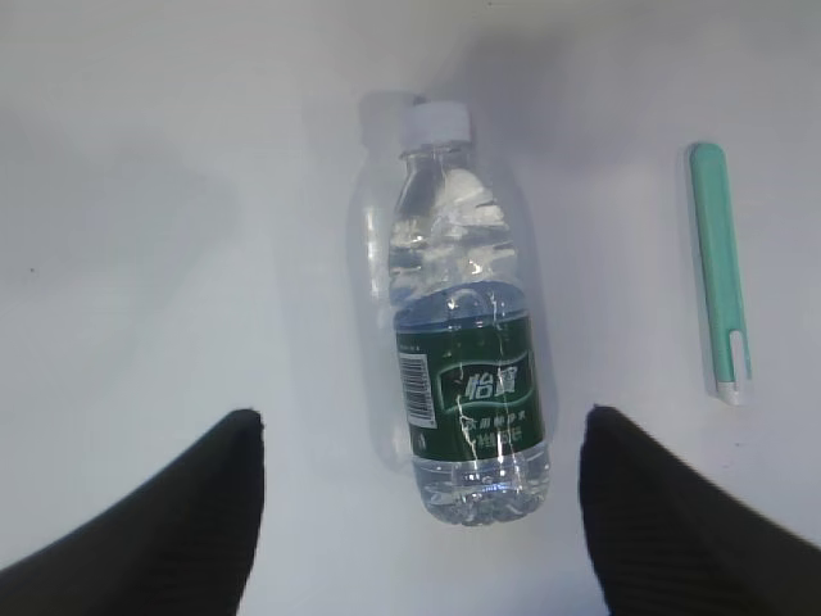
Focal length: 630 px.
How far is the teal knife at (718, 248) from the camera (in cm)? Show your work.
Physical size: about 13.1 cm
Edge pixels: (706, 142), (736, 405)
Size in the image = sqrt((736 - 706)^2 + (405 - 142)^2) = 265 px
Distance = focal length * physical size / size in the image = 630 * 13.1 / 265 = 31.1 cm
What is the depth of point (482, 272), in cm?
26.4
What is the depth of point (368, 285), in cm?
30.7
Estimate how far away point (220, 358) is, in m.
0.304
